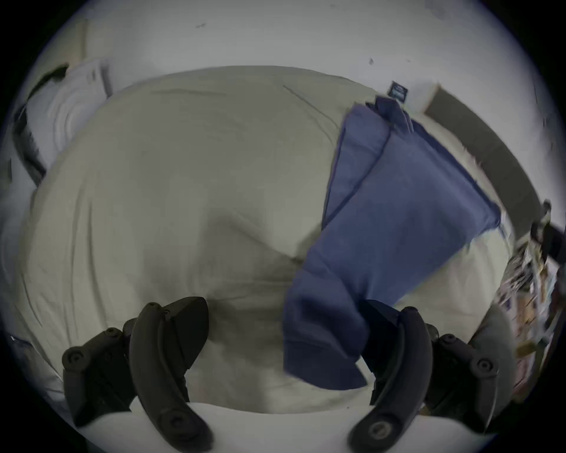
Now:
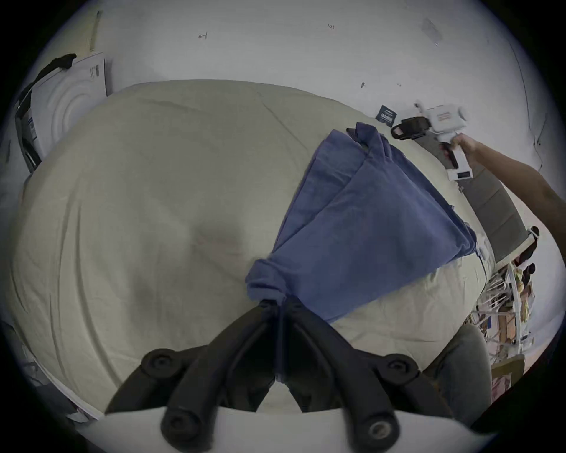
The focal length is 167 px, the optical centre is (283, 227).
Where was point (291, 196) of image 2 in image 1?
[332, 167]
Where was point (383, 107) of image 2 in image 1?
[393, 83]
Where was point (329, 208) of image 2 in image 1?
[372, 179]
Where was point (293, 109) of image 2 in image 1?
[308, 86]
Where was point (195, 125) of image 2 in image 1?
[211, 105]
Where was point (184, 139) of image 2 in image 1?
[201, 118]
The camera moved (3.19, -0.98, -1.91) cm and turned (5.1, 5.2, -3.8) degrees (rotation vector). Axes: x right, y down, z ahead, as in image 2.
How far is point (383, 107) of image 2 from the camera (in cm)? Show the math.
Match in image 1: (393, 83)
Lens distortion: too large to triangulate
Depth by eye ≈ 85.2 cm
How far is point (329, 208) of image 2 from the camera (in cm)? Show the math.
Match in image 1: (372, 179)
Lens distortion: too large to triangulate
Depth by eye ≈ 19.9 cm
